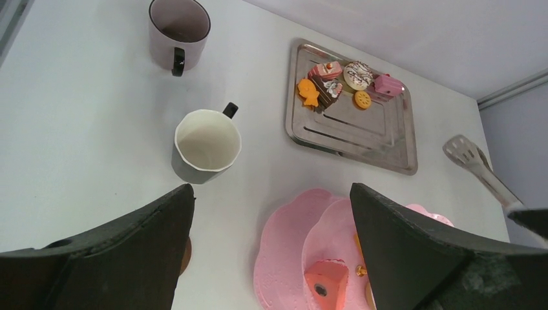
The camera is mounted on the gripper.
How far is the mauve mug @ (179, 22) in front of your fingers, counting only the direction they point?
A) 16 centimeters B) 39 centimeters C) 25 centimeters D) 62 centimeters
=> B
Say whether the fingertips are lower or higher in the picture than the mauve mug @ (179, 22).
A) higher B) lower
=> B
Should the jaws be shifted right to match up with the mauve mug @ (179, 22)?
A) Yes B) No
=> B
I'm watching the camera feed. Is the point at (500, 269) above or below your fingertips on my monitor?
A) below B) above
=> A
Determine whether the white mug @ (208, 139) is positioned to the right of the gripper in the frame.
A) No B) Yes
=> A
